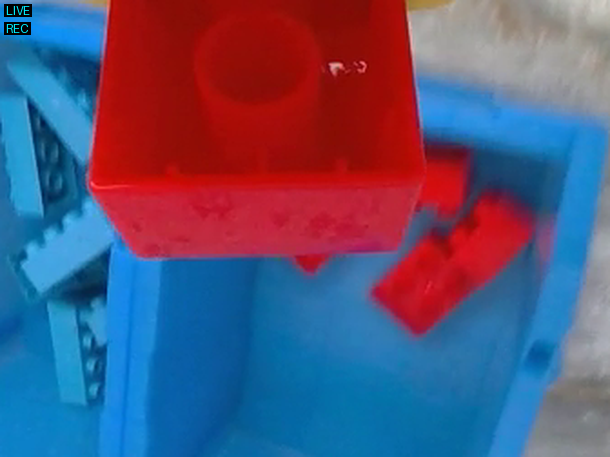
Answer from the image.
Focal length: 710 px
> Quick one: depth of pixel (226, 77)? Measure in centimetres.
About 6.8 centimetres.
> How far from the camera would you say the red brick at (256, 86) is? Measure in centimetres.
About 6.7 centimetres.
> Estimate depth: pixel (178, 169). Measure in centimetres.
About 6.5 centimetres.
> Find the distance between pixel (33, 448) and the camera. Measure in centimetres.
About 37.2 centimetres.
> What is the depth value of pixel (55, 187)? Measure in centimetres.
About 37.8 centimetres.
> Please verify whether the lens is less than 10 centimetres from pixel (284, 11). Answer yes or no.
Yes.
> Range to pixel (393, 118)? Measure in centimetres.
About 6.6 centimetres.
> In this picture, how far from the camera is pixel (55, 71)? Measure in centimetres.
About 34.8 centimetres.
